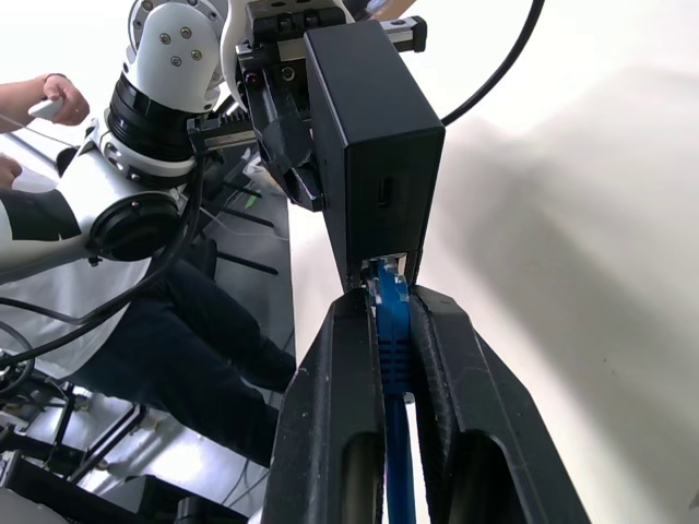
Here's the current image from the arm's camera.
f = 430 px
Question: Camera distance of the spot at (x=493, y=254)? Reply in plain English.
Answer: The distance between the camera and the spot at (x=493, y=254) comes out to 23.7 cm.

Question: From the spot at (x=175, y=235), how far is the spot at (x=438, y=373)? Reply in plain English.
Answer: The direct distance between the spot at (x=175, y=235) and the spot at (x=438, y=373) works out to 28.3 cm.

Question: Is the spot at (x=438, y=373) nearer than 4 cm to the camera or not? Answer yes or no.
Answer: no

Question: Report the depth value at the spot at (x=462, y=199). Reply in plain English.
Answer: Measured from the camera, the spot at (x=462, y=199) is 27.8 cm away.

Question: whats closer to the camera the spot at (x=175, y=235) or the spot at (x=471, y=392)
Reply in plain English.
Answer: The nearer to the camera, of the spot at (x=175, y=235) and the spot at (x=471, y=392), is the spot at (x=471, y=392).

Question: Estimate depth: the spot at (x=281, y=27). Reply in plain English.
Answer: From the viewpoint of this photo, the spot at (x=281, y=27) is 15.4 cm away.

